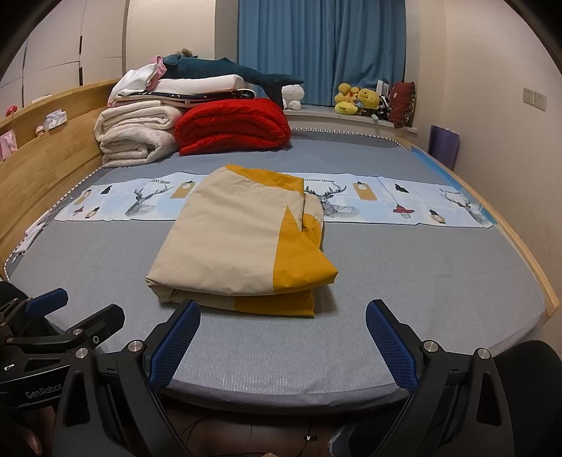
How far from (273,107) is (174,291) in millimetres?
967

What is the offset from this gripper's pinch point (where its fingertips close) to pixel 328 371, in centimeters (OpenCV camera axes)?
(6.3, 14.2, 12.1)

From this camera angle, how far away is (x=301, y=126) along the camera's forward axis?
4.383ft

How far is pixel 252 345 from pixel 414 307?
0.939 ft

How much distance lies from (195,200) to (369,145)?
1.10m

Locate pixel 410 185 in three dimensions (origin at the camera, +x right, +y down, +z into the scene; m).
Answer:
(0.509, -0.212, 0.731)

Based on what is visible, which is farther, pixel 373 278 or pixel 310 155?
pixel 310 155

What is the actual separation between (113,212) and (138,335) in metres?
0.52

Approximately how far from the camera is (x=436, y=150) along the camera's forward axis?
42.29 inches

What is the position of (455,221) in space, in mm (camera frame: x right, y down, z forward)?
(570, -58, 546)

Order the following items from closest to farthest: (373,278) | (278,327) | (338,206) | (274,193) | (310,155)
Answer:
(278,327) → (373,278) → (274,193) → (338,206) → (310,155)

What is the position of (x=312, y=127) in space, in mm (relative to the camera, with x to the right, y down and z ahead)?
(206, -760, 1332)

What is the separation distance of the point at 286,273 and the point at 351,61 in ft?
7.15

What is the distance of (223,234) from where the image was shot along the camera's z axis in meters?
0.38

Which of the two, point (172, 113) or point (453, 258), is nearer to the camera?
point (453, 258)

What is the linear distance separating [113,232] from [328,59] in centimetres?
210.1

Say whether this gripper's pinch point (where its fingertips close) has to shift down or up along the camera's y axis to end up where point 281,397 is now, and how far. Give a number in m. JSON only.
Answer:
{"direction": "down", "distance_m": 0.166}

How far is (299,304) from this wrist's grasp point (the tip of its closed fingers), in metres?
0.21

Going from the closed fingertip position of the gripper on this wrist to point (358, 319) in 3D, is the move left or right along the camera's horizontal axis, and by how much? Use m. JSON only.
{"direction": "right", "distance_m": 0.122}

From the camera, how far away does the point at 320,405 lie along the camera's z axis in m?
0.22

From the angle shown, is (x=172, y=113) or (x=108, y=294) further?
(x=172, y=113)

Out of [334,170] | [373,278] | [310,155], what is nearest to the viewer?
[373,278]

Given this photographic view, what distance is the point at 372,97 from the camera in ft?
3.93

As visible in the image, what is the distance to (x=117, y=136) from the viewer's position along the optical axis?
2.756 feet

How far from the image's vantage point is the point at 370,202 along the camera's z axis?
2.001 ft

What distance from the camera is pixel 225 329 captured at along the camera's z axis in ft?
0.99

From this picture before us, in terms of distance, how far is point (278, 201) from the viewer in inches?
18.29
